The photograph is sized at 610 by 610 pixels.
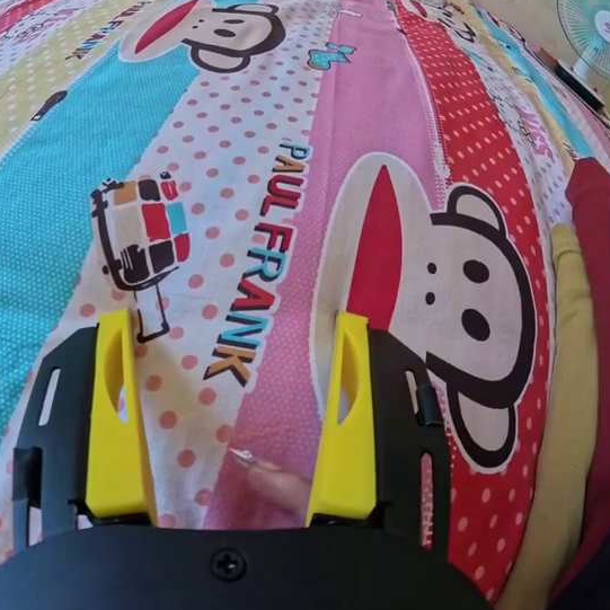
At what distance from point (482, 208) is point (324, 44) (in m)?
0.342

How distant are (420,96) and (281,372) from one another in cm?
41.9

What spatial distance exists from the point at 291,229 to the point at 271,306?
0.070m

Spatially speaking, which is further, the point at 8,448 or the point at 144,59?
the point at 144,59

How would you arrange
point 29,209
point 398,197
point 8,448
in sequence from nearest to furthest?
point 8,448 < point 29,209 < point 398,197

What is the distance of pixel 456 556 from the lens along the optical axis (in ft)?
0.597

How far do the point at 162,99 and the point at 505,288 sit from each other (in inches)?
15.79

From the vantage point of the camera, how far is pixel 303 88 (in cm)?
34.4

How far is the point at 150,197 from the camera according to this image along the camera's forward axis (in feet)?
0.774

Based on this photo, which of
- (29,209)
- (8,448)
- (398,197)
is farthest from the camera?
(398,197)

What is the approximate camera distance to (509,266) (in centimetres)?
29.5

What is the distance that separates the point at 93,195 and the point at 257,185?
5.72 inches

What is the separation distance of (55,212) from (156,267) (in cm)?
11.3

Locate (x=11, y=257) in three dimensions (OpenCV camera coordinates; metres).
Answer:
(-0.232, -0.043, 0.181)

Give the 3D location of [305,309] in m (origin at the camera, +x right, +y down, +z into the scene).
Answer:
(0.000, 0.003, 0.231)

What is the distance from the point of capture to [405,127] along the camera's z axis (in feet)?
1.126

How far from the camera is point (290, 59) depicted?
0.369 m

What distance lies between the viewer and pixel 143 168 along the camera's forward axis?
0.809 feet

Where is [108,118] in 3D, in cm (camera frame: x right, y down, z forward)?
(-19.5, -20.3, 26.1)

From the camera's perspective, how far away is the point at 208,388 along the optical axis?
192mm

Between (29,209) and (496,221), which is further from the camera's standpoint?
(496,221)

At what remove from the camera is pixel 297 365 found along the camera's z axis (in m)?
0.212

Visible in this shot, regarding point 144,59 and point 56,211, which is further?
point 144,59
